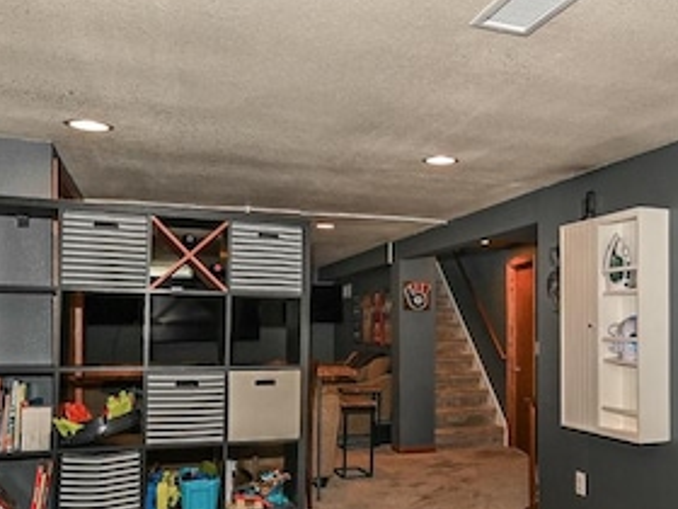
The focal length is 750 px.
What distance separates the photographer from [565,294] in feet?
13.4

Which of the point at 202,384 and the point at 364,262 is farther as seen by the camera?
the point at 364,262

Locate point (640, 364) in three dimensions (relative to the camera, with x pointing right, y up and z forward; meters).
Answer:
(1.48, -0.53, 3.46)

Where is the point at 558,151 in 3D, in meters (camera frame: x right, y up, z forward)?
(1.14, 0.53, 3.81)

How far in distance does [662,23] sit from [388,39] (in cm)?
84

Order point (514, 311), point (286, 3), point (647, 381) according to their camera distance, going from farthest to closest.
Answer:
point (514, 311) > point (647, 381) > point (286, 3)

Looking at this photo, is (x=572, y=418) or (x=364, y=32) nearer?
(x=364, y=32)

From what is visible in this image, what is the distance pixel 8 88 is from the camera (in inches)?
125

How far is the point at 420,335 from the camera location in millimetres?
7831

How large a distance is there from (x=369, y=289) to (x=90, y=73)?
7.00 meters

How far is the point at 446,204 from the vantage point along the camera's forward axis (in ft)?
18.5

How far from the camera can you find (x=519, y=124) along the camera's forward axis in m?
3.35

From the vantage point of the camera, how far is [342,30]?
2.42m

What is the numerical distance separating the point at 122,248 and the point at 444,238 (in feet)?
11.0

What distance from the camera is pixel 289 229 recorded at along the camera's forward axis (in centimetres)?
395

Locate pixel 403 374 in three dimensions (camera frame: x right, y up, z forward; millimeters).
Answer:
(691, -1269, 7755)

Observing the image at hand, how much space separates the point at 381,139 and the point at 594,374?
1.65 m

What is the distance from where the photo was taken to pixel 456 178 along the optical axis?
461cm

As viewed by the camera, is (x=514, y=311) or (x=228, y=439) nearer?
(x=228, y=439)

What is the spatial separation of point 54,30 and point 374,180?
8.20 feet

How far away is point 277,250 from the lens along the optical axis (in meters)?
3.93

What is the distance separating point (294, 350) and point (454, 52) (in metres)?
1.97

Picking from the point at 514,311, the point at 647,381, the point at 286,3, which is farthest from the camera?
the point at 514,311
